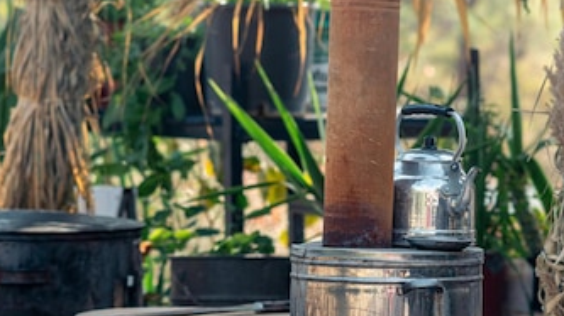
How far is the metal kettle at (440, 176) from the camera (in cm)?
593.7
